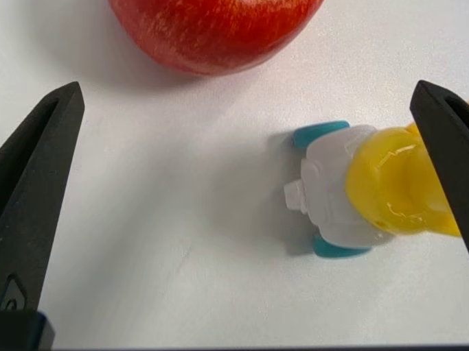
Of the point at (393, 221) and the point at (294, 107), the point at (294, 107) is lower.
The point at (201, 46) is 5.1 centimeters above the table.
